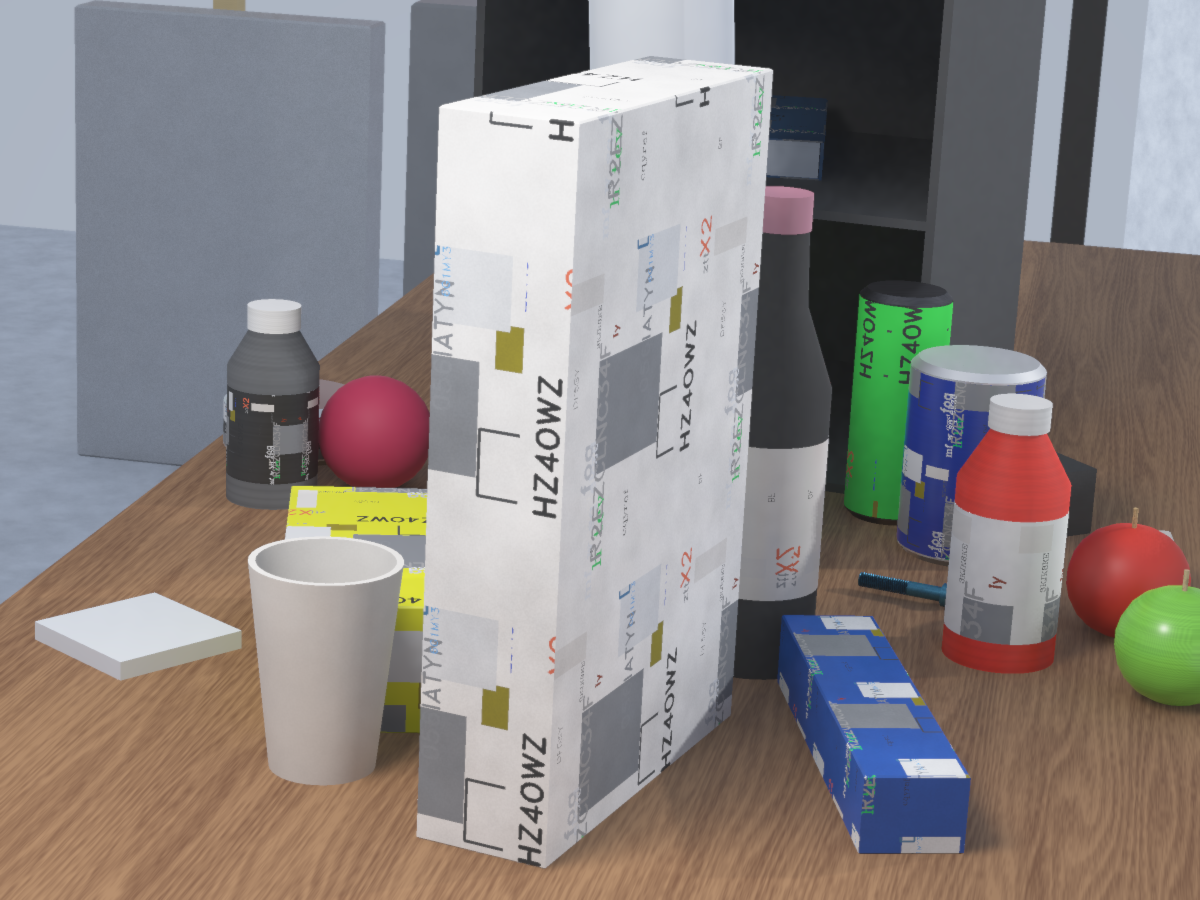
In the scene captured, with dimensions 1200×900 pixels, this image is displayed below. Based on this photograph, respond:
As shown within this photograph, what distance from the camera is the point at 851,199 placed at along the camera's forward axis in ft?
5.173

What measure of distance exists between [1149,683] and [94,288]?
10.973 ft

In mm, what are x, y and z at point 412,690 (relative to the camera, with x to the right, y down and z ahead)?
(-83, 107, 1175)

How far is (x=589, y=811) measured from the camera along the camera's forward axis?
3.551 ft

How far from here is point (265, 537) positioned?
1.442m

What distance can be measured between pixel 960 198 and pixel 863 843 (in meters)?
0.598

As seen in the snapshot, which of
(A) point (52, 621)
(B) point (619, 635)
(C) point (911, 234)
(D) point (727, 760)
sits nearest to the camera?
(B) point (619, 635)

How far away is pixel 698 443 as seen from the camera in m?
1.128

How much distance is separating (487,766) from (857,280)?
2.860 ft

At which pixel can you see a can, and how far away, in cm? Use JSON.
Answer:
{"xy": [885, 388], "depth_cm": 149.4}

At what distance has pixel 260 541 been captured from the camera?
4.707ft

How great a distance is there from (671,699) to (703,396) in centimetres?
13.3

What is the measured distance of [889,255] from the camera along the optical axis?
1844 mm

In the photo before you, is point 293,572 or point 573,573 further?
point 293,572

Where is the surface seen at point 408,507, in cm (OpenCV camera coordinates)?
(-9.4, 2.8, 130.5)

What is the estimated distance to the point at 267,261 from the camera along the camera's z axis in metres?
4.309

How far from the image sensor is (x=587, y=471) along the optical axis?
3.365 ft

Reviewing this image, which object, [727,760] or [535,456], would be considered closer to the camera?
[535,456]
